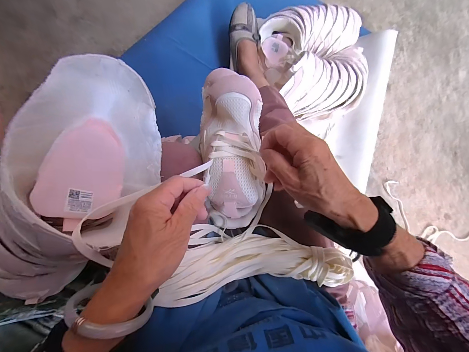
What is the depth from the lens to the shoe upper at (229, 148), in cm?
30.9
